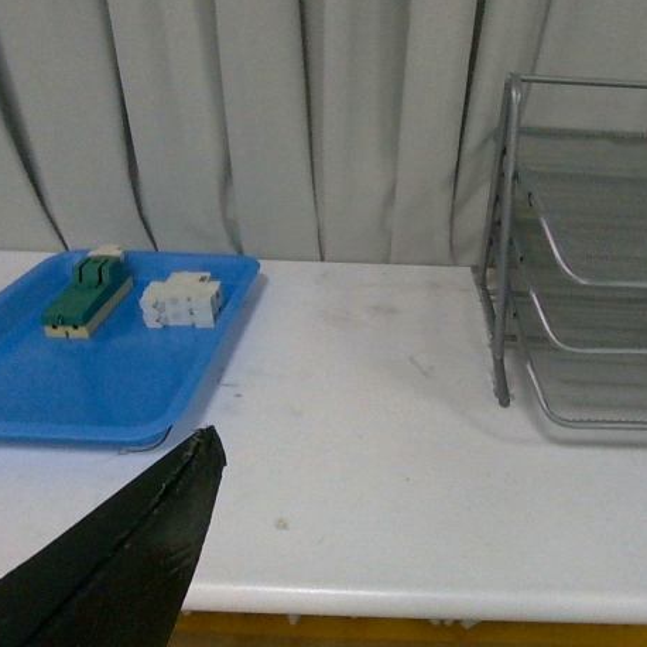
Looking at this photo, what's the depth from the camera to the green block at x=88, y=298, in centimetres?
59.8 centimetres.
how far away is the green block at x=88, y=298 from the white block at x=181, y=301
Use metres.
About 0.102 metres, straight-line.
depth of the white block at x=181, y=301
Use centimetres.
It's roughly 59.5 centimetres from the lens.
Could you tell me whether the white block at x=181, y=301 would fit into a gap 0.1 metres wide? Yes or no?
yes
